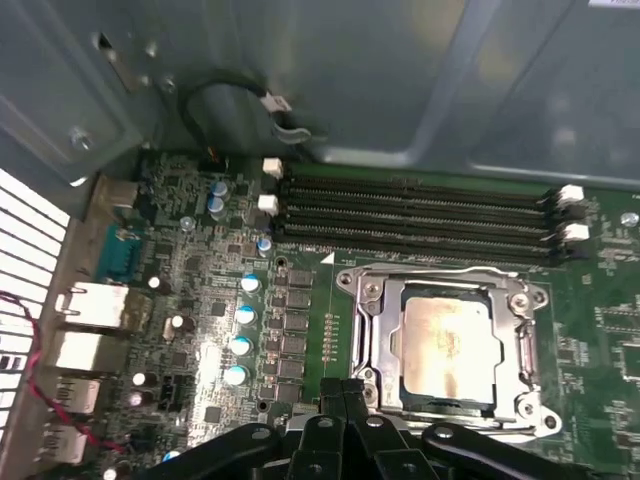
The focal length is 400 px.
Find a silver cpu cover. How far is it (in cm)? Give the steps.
Pixel: (443, 349)
Endpoints: (352, 350), (535, 356)
Apparent span = √((535 - 352)² + (356 - 350)²) = 183 px
Physical span ≈ 8.2 cm
Distance from the camera = focal length · physical span / apparent span = 400 · 8.2 / 183 = 17.9 cm
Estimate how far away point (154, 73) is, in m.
0.157
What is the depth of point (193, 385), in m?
0.176
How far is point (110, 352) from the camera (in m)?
0.163
